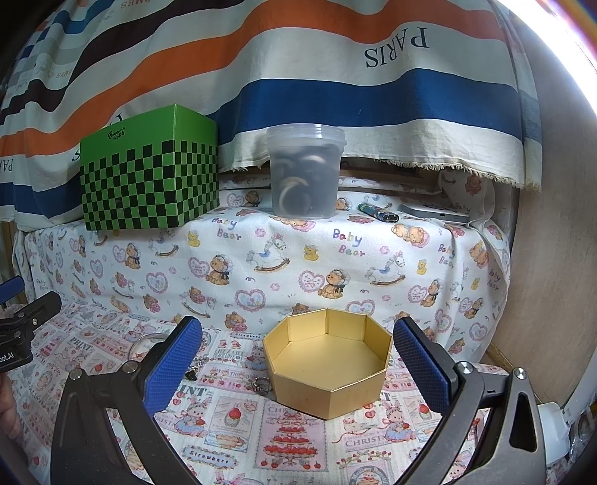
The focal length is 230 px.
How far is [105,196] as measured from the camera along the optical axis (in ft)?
0.66

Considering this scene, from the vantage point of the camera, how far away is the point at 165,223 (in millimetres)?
214

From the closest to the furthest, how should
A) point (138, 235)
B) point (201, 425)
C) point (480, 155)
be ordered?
point (201, 425), point (480, 155), point (138, 235)

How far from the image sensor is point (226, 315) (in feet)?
0.89

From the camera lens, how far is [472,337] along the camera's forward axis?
0.889ft

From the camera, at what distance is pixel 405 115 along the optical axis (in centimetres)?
21.6

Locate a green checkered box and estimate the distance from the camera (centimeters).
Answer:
(149, 172), 19.3 centimeters

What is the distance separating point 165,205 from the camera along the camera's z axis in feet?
0.68

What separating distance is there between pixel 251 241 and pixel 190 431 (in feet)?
0.65

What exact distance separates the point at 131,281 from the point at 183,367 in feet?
0.85

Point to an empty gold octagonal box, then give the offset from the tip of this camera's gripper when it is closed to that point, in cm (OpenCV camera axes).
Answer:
[328, 368], offset (3.0, 8.5, 8.5)

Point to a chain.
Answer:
(194,369)

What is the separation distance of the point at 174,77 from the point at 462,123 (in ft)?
1.28

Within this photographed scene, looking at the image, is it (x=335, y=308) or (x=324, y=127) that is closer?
(x=324, y=127)

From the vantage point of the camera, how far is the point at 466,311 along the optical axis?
26.2 cm

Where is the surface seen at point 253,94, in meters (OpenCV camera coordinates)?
(-0.053, -0.185, 0.220)

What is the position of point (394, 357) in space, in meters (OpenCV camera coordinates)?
(0.114, 0.125, 0.233)

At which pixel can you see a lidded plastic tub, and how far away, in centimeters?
[304, 172], 23.3 centimeters

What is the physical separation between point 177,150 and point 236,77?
6.04 inches

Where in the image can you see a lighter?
(379, 213)

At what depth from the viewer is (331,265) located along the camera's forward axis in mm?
246

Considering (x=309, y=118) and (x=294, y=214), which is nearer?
(x=294, y=214)
